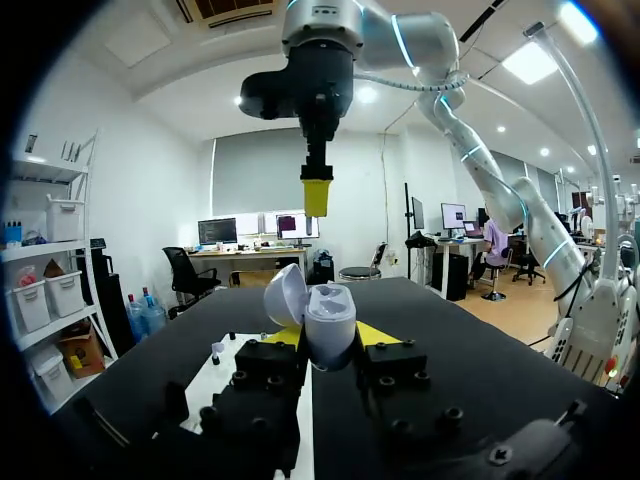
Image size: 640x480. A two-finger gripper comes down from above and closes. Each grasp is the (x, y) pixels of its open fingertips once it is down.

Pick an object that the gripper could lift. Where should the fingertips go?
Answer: [[207, 361], [232, 355]]

